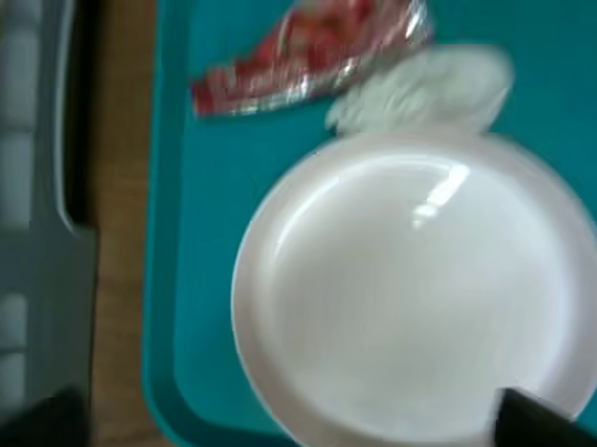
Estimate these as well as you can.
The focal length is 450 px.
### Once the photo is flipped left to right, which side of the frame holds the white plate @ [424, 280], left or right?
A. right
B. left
B

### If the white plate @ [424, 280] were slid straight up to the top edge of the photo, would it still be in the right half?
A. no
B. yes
B

